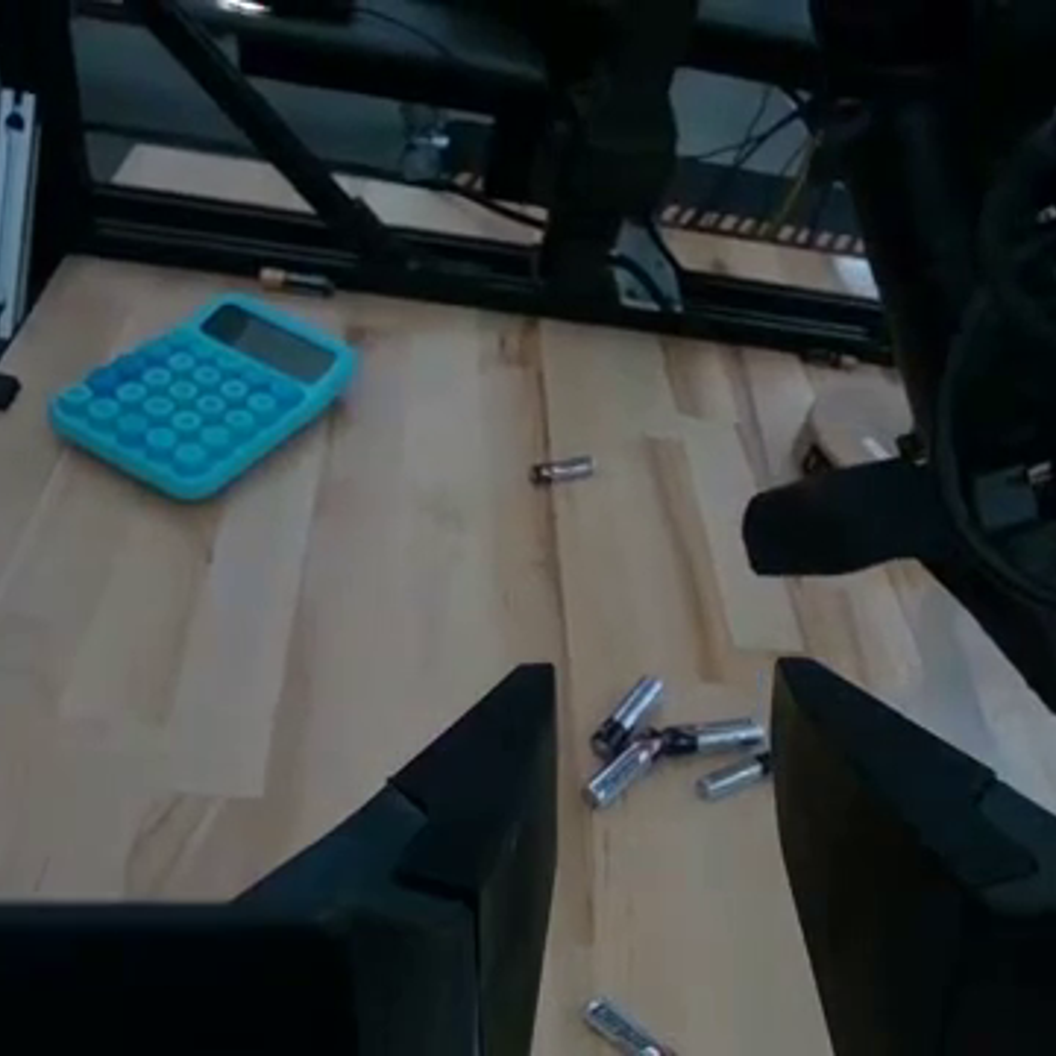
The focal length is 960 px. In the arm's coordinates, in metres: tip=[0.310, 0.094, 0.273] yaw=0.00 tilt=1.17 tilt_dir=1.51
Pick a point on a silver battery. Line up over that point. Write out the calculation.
Silver battery: pixel (626, 767)
Going straight down, the gripper lands: below the image
Offset right in the image ≈ 0.067 m
Offset up in the image ≈ 0.178 m
Image right, in the arm's axes = (cos(yaw), sin(yaw)) = (cos(0.00), sin(0.00)) = (1.000, 0.000)
Image up, in the arm's axes = (-sin(yaw), cos(yaw)) = (0.000, 1.000)
Move = offset right × image right + offset up × image up = 0.067 × (1.000, 0.000) + 0.178 × (0.000, 1.000) = (0.067, 0.178) m
Goal = tip + move = (0.310, 0.094) + (0.067, 0.178) = (0.377, 0.272) m
Distance to move = √(0.067² + 0.178²) = 0.190 m
Lined up before the move (within 0.02 m)? 0.190 ≥ 0.02, so no
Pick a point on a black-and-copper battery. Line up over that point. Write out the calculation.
Black-and-copper battery: pixel (640, 702)
Going straight down, the gripper lands: below the image
Offset right in the image ≈ 0.076 m
Offset up in the image ≈ 0.214 m
Image right, in the arm's axes = (cos(yaw), sin(yaw)) = (cos(0.00), sin(0.00)) = (1.000, 0.000)
Image up, in the arm's axes = (-sin(yaw), cos(yaw)) = (0.000, 1.000)
Move = offset right × image right + offset up × image up = 0.076 × (1.000, 0.000) + 0.214 × (0.000, 1.000) = (0.076, 0.214) m
Goal = tip + move = (0.310, 0.094) + (0.076, 0.214) = (0.386, 0.308) m
Distance to move = √(0.076² + 0.214²) = 0.227 m
Lined up before the move (within 0.02 m)? 0.227 ≥ 0.02, so no
